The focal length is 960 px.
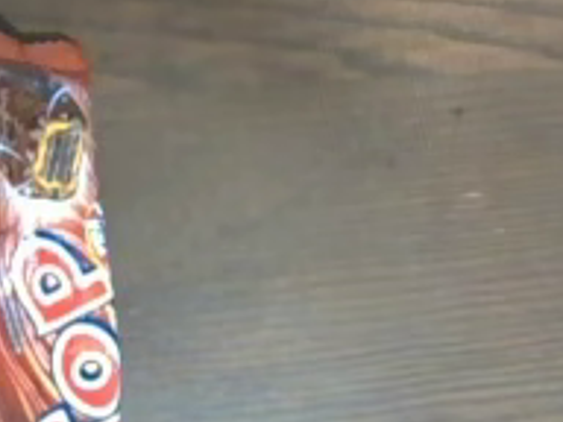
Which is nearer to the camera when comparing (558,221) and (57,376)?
(57,376)

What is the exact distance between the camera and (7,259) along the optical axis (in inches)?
13.02

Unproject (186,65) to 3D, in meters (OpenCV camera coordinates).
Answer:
(-0.037, -0.058, 0.376)

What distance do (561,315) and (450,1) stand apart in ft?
0.462

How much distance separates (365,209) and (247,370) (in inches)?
3.07

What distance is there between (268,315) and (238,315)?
1.1 centimetres

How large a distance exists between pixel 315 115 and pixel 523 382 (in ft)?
0.446

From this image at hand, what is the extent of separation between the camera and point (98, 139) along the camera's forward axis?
1.195 feet

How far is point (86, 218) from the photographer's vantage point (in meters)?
0.336

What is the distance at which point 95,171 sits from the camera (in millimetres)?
362

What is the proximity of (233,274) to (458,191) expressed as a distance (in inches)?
3.95

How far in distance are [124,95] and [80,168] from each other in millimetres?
43

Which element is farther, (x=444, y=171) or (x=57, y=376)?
(x=444, y=171)

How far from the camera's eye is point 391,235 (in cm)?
38.4

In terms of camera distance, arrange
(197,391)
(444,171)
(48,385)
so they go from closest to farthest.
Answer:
(48,385)
(197,391)
(444,171)

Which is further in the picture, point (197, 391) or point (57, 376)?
point (197, 391)

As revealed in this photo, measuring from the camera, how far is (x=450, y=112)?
15.66 inches

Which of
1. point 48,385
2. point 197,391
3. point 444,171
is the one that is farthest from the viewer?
point 444,171

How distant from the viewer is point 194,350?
0.360 m

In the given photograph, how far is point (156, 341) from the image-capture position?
1.173ft

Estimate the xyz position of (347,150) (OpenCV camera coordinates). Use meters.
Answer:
(0.027, -0.025, 0.385)

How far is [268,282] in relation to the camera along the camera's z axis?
1.214 ft

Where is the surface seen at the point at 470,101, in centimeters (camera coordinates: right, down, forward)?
(8.1, -4.7, 40.1)
